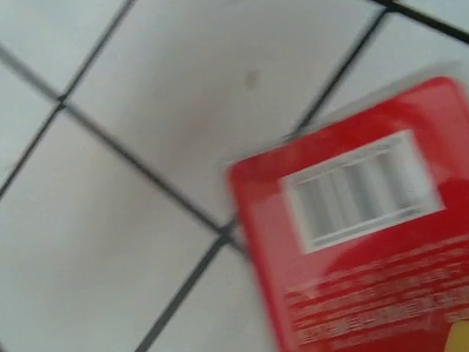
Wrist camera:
### How much lateral travel brings the tool tip in line with the flat red packet @ <395, 267> in millimeters? Roughly is fine.
54 millimetres right.

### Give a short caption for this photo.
Red packet on white tiles

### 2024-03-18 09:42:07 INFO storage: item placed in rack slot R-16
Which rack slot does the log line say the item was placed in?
The item was placed in rack slot R-16.

### In gripper-forward terms, how far away is the flat red packet @ <395, 267> from the tips in millimeters? Roughly is fine.
About 43 millimetres.

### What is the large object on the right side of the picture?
It looks like a flat red packet with rounded corners.

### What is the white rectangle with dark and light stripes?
It is a barcode.

